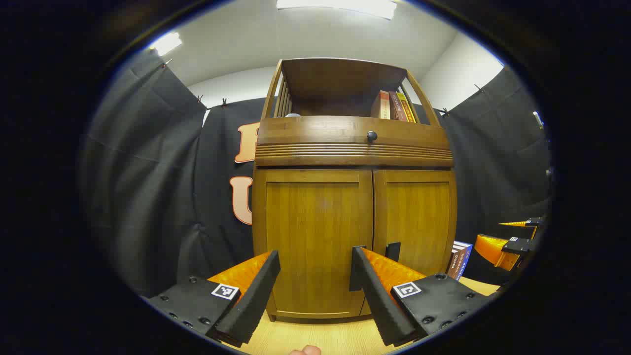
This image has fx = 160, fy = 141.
### The point at column 247, row 233 is how far from the camera in centimetres?
84.9 centimetres

### Given the point at column 189, row 244 and the round knob at column 371, row 135, return the one closer to the camera.
The round knob at column 371, row 135

### How far away from the viewer does the point at column 283, row 222 sit in centimetres?
35.0 centimetres

### Which is the more faraway one, the point at column 187, row 173 or the wooden shoe cabinet at column 353, row 148?
The point at column 187, row 173

### How much distance separates the camera from the point at column 300, row 279 in centimetres?
32.5 centimetres

### What depth does the camera see the point at column 363, row 158 at in centimetres?
36.7 centimetres

### Compute the norm of the vector from the round knob at column 371, row 135 to the wooden shoe cabinet at column 353, row 148. Measure in centimetres.
6.0 centimetres

